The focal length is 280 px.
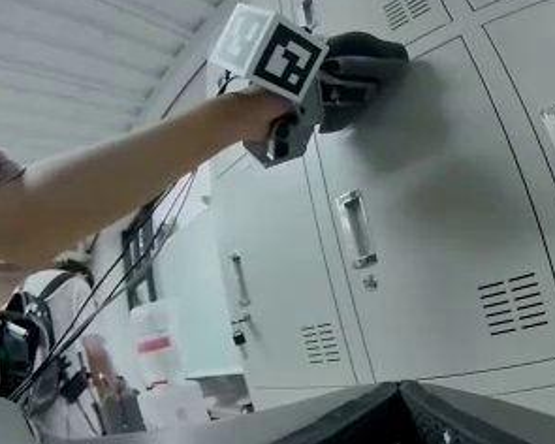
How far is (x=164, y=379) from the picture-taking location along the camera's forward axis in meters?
1.509

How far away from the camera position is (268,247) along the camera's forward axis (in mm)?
520

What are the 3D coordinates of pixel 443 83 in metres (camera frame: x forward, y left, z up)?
(0.300, -0.194, 0.183)

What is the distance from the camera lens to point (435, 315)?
0.285 meters

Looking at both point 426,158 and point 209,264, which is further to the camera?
point 209,264

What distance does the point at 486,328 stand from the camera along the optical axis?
0.237m

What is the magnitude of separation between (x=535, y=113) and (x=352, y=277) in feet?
1.024

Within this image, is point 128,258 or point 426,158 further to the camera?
point 128,258

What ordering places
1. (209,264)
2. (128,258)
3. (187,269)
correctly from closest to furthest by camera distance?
(209,264)
(187,269)
(128,258)

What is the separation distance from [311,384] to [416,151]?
0.395m

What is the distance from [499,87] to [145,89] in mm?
2629

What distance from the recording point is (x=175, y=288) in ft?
8.739

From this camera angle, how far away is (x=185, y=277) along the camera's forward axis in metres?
2.506

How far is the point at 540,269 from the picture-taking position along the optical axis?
199 millimetres

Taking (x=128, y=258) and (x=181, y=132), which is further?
(x=128, y=258)

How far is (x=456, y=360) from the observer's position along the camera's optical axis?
26.0 cm

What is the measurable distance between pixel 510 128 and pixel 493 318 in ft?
0.720

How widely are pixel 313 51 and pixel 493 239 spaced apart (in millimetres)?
271

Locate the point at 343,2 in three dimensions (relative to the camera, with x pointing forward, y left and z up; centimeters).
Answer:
(44.9, -8.6, 40.0)

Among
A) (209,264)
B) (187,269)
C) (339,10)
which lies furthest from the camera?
(187,269)

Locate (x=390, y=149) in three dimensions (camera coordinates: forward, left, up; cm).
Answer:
(35.0, -14.2, 9.9)

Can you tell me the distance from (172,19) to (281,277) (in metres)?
2.045

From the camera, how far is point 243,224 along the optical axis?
1.904ft
